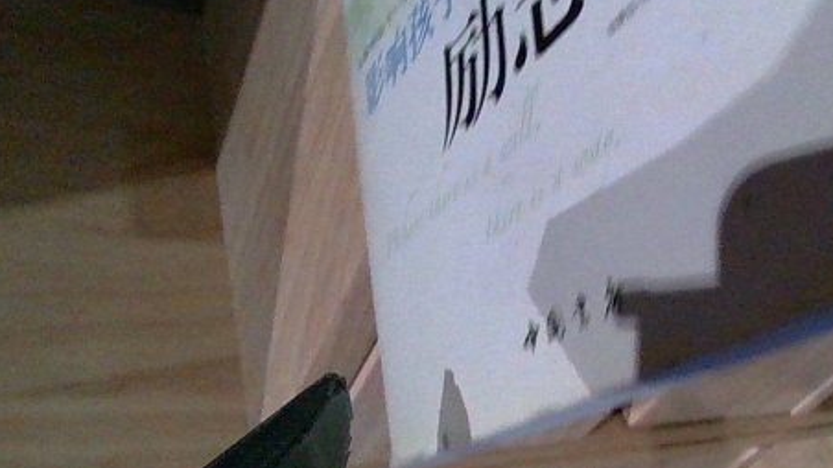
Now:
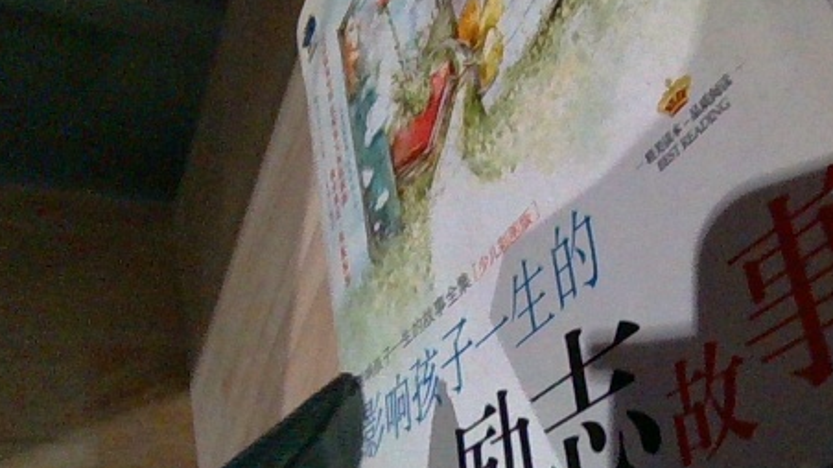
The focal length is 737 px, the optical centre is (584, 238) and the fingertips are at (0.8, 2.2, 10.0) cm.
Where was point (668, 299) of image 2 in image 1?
out of view
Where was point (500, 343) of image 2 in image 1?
out of view
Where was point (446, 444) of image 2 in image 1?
[436, 65]
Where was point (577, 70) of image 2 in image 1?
out of view
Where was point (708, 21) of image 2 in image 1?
out of view
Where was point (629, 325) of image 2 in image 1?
out of view
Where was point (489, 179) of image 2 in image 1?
out of view
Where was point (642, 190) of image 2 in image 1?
out of view
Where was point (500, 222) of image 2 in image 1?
out of view
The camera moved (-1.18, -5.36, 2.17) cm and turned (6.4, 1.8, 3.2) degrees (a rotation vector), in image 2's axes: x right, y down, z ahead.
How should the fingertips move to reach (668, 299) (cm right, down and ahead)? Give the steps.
In image 1: out of view, so can't triangulate
Depth by eye ≈ 9.2 cm
Right of the camera = (x - centre x) · depth / focal length = (668 - 584) · 9.2 / 737 = 1.0 cm
Down from the camera = (y - centre y) · depth / focal length = (299 - 238) · 9.2 / 737 = 0.8 cm
From the fingertips = (right, down, depth) - fingertips = (1.0, 0.8, 9.2) - (0.8, 2.2, 10.0) = (0.2, -1.4, -0.8) cm
Between the fingers? maybe
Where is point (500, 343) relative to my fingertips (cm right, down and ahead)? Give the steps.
In image 1: out of view, so can't triangulate
Depth by eye ≈ 12.1 cm
Right of the camera = (x - centre x) · depth / focal length = (500 - 584) · 12.1 / 737 = -1.4 cm
Down from the camera = (y - centre y) · depth / focal length = (343 - 238) · 12.1 / 737 = 1.7 cm
From the fingertips = (right, down, depth) - fingertips = (-1.4, 1.7, 12.1) - (0.8, 2.2, 10.0) = (-2.2, -0.5, 2.1) cm
Between the fingers? no
